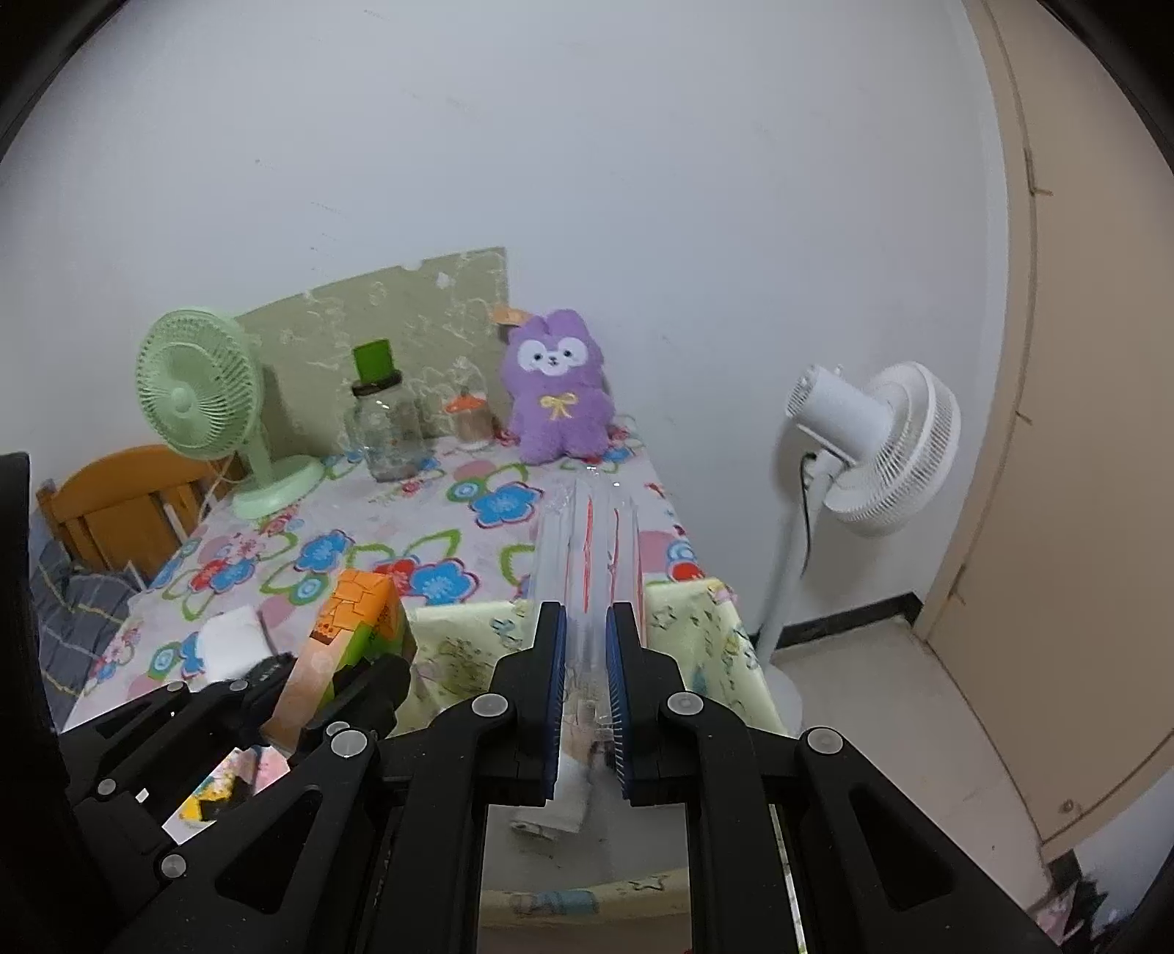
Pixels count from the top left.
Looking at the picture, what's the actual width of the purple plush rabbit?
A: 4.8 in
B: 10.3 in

A

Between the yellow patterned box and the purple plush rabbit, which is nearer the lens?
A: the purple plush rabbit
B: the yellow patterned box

B

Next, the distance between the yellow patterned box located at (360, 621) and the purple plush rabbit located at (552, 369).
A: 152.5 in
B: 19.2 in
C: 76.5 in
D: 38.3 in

B

